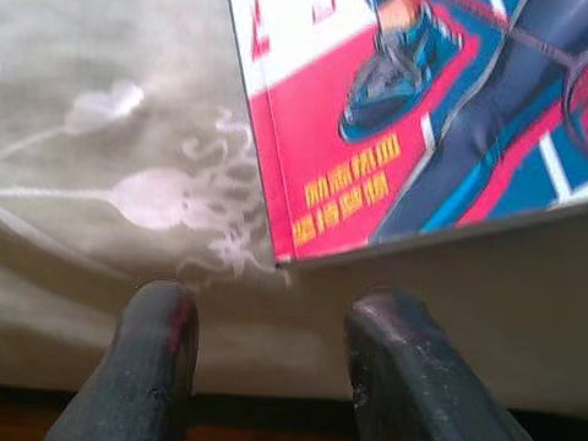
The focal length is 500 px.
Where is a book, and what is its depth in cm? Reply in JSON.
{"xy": [413, 131], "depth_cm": 12.5}
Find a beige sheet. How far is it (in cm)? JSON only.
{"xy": [48, 150], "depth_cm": 16.4}
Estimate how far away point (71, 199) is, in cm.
16.1
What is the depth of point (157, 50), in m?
0.16
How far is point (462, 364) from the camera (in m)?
0.07
